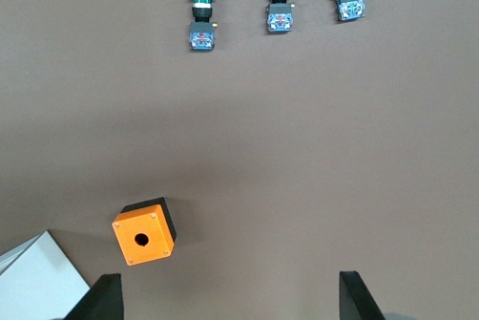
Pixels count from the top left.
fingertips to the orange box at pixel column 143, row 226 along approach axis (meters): 0.394
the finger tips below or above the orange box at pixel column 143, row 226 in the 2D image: below
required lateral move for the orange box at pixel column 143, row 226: left
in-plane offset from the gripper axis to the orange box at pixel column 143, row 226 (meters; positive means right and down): [-0.157, 0.112]
